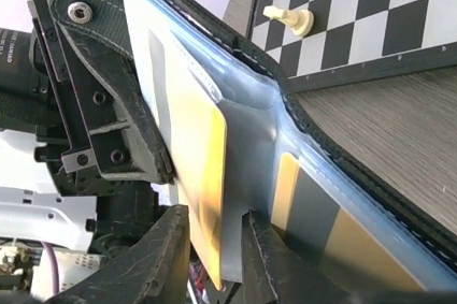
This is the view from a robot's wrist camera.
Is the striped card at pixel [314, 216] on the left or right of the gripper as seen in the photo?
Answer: right
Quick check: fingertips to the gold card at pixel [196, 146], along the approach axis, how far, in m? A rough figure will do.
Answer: approx. 0.01 meters
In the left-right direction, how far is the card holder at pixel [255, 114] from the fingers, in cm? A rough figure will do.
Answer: 1 centimeter right
